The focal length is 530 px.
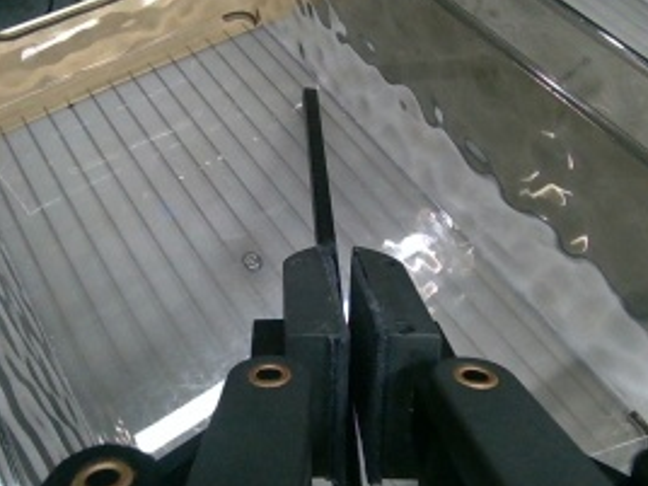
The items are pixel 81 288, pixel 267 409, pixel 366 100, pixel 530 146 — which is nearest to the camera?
pixel 267 409

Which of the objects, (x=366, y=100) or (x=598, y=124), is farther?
(x=366, y=100)

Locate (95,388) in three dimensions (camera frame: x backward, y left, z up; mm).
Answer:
(-170, 77, -49)

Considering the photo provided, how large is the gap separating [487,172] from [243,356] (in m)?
0.103

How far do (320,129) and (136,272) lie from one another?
9.7 cm

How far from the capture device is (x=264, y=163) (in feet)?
0.715

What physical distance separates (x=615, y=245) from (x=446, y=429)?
11.2 centimetres

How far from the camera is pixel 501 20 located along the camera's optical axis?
181 mm

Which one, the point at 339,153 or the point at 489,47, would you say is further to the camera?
the point at 339,153

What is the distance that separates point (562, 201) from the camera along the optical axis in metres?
0.161

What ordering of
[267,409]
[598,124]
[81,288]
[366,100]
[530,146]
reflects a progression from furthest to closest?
[366,100]
[81,288]
[530,146]
[598,124]
[267,409]

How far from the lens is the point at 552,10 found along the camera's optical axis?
16.5 cm

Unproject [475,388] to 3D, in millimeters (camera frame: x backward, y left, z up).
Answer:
(-68, -19, -19)

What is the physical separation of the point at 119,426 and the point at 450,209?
14.2 centimetres

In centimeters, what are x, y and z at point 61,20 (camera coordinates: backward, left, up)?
(-21.4, 11.0, 9.3)

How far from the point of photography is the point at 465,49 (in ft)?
0.539

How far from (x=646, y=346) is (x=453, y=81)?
0.335 feet

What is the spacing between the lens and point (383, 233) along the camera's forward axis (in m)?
0.205

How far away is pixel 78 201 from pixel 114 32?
0.080 metres

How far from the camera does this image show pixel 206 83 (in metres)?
0.238

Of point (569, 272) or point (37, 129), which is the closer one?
point (569, 272)

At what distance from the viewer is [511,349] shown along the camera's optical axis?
7.24 inches

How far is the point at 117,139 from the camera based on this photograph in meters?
0.221
